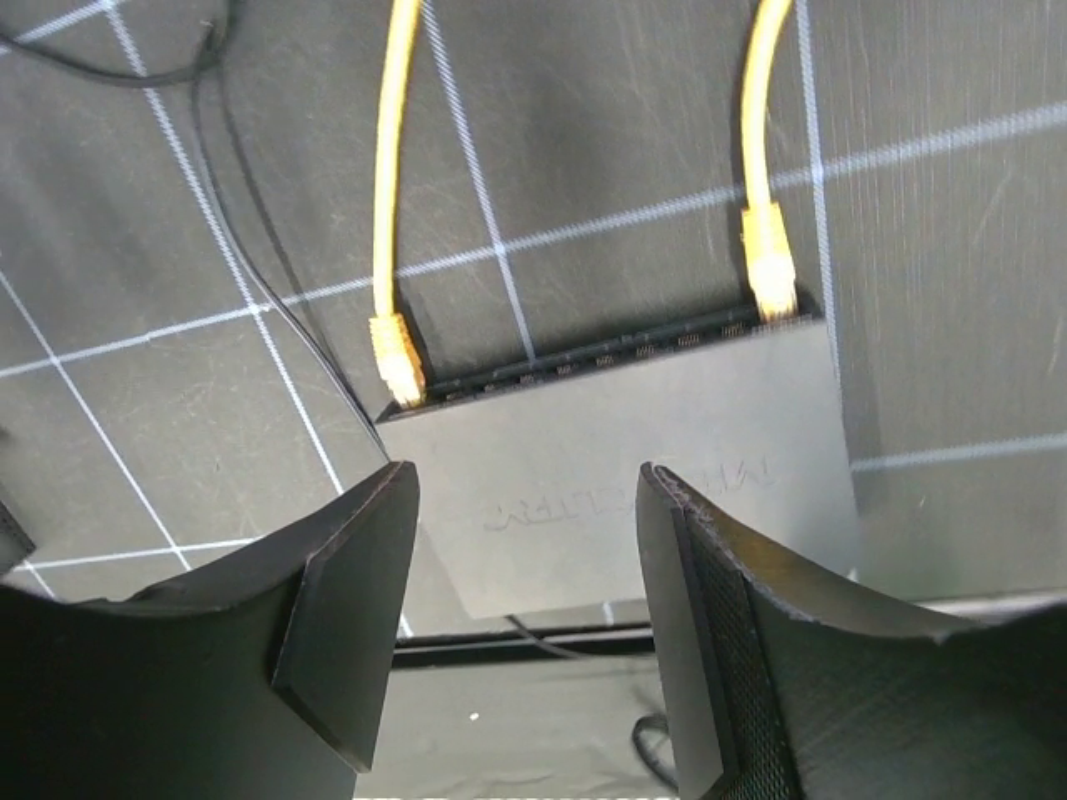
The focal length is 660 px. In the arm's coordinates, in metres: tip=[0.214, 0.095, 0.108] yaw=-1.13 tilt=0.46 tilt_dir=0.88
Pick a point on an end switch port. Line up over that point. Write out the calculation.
End switch port: pixel (407, 395)
Where the gripper would land: (585, 330)
Error right in the image: about -0.063 m
Error up in the image: about -0.024 m
Image right, in the arm's axes = (cos(yaw), sin(yaw)) = (cos(-1.13), sin(-1.13)) = (0.427, -0.904)
Image up, in the arm's axes = (-sin(yaw), cos(yaw)) = (0.904, 0.427)
Move = error right * image right + error up * image up = -0.063 * (0.427, -0.904) + (-0.024) * (0.904, 0.427) = (-0.049, 0.047) m
New position = tip + move = (0.214, 0.095) + (-0.049, 0.047) = (0.165, 0.142) m
Distance to move = sqrt((-0.049)^2 + 0.047^2) = 0.068 m
Lined up already (within 0.02 m)? 0.068 >= 0.02, so no
